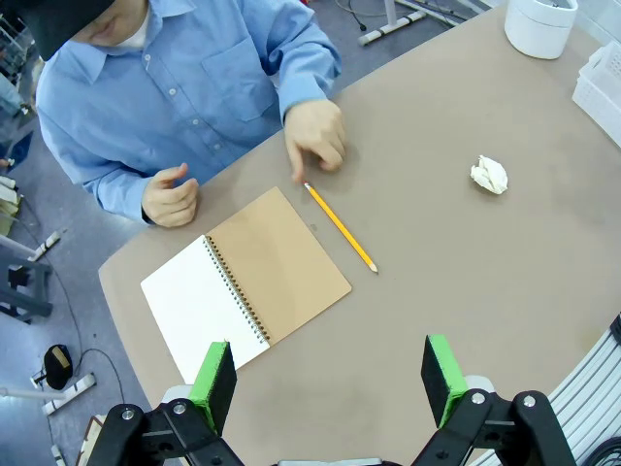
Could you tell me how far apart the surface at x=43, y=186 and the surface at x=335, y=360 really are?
258.2 centimeters
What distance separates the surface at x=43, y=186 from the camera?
203.0 centimeters
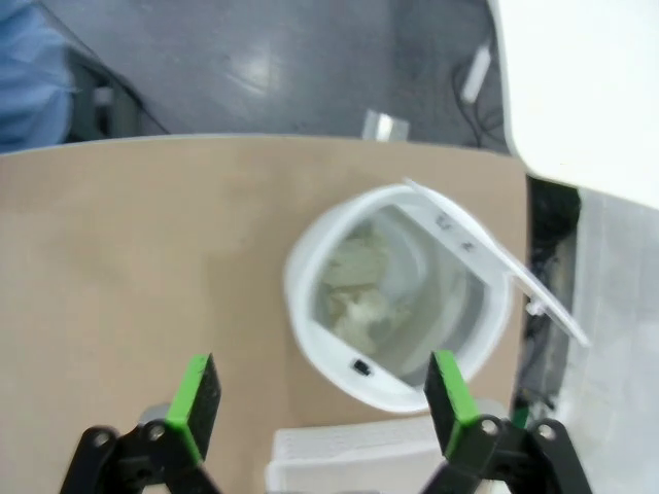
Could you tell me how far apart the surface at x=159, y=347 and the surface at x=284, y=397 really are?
13.2 centimeters
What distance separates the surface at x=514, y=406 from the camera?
130.4 centimeters
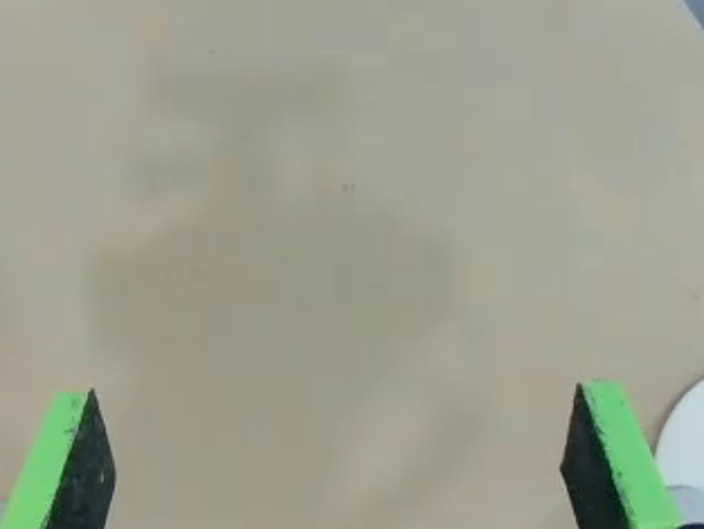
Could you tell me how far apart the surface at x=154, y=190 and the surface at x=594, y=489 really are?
28.4 centimeters
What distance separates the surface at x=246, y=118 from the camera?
36.7 centimeters
